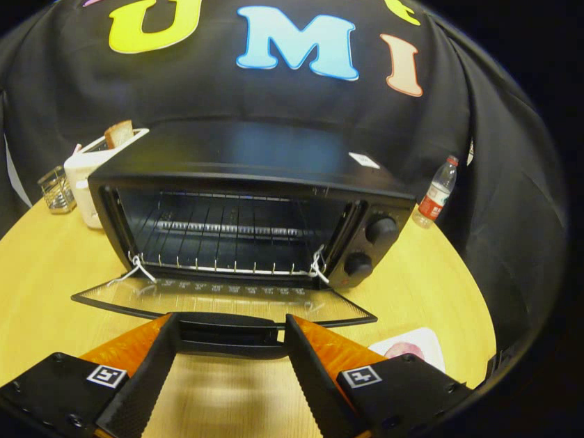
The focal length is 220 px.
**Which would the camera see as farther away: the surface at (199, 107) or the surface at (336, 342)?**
the surface at (199, 107)

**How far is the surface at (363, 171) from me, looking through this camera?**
~241 millimetres

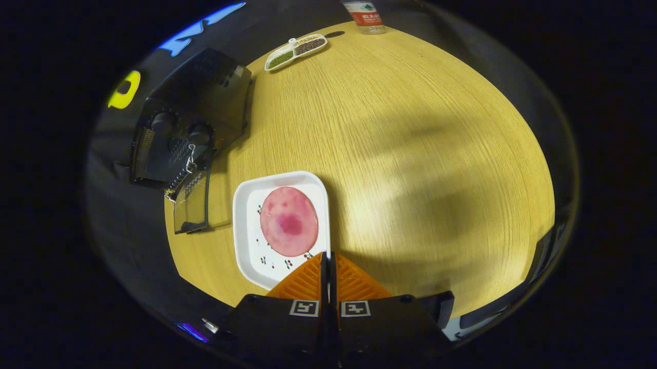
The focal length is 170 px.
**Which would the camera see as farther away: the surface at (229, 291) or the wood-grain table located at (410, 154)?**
the surface at (229, 291)

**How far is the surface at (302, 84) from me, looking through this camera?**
~229 millimetres

